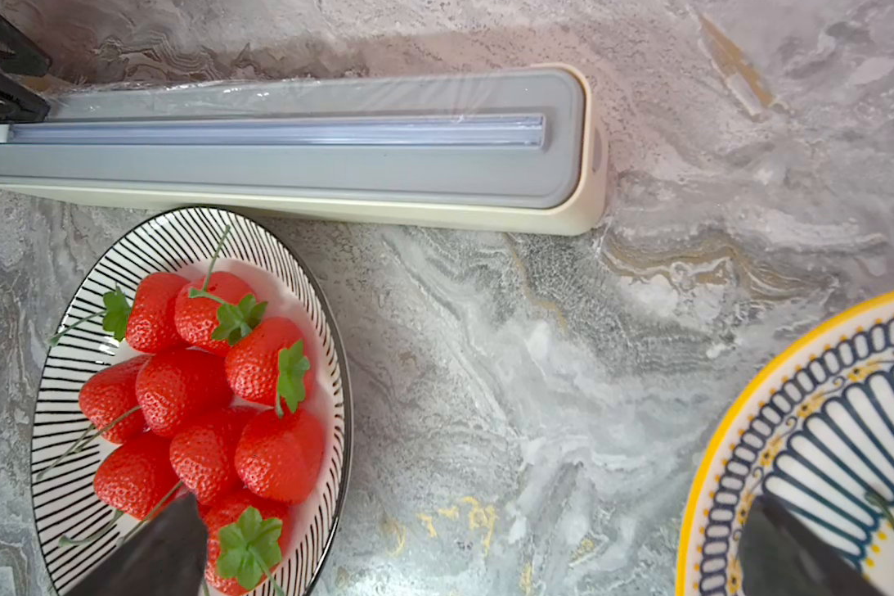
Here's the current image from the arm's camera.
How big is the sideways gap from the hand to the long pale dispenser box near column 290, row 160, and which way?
Left: 7.7 cm.
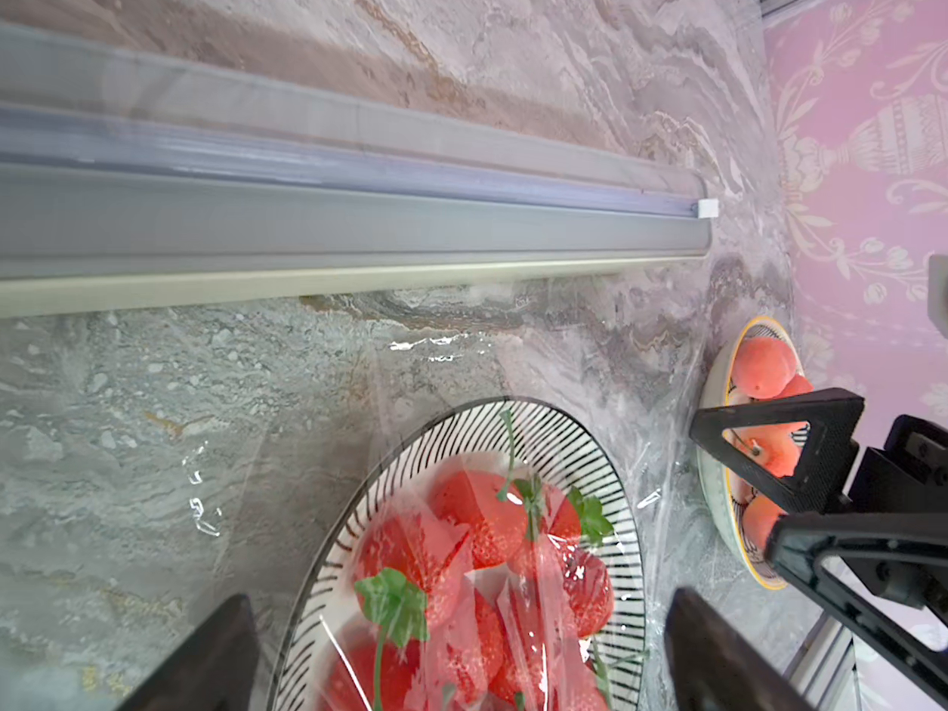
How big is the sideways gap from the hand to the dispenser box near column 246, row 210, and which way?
Left: 5.5 cm.
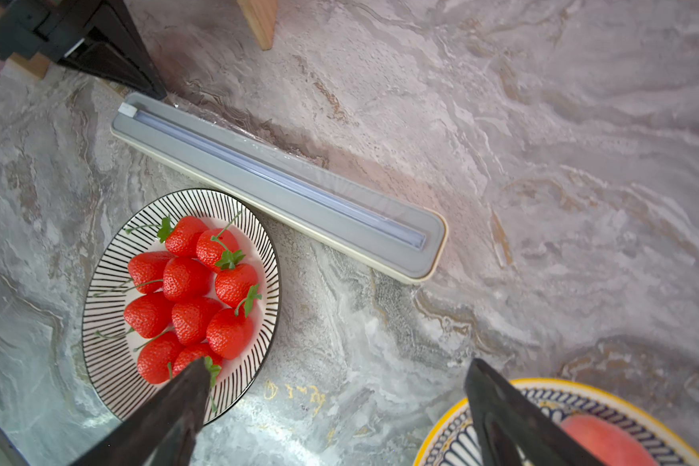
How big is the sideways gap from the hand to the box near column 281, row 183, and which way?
Left: 4.7 cm.
